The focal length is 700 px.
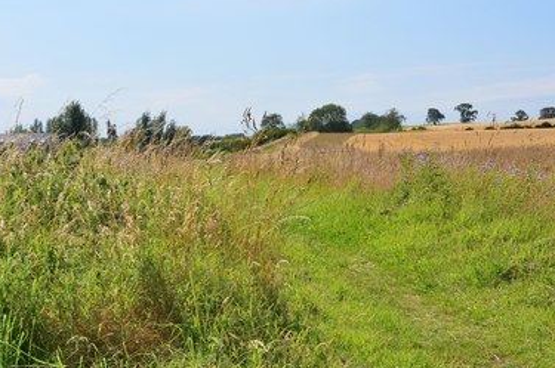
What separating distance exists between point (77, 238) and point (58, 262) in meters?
0.38

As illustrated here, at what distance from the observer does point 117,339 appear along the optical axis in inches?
161

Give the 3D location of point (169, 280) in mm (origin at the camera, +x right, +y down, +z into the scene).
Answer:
(-748, 667, 4758)

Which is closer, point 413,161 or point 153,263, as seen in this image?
point 153,263

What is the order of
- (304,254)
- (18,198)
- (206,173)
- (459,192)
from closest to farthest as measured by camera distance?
(18,198) → (206,173) → (304,254) → (459,192)

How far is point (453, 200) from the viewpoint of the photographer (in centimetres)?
1036

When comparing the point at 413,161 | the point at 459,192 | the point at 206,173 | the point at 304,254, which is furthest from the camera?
the point at 413,161

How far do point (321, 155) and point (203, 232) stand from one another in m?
9.44

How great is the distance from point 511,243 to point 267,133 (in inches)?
121

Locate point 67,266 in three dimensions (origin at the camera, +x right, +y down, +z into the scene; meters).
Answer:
(-1.49, 0.59, 4.82)

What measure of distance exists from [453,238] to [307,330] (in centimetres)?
446

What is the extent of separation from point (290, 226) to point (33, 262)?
5847 millimetres

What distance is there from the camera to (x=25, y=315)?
4062mm

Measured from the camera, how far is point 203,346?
421cm

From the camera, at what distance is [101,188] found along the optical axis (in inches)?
257

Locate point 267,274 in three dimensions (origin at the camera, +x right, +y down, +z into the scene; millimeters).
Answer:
(-80, 693, 5332)

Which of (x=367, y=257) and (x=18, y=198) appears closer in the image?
(x=18, y=198)

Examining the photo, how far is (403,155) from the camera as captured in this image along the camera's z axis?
44.7 ft

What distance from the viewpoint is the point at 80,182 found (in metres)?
6.53

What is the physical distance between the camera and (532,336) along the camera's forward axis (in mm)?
5854

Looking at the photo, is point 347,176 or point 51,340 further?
point 347,176

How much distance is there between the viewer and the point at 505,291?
7.01 meters

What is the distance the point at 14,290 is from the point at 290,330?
1935 millimetres
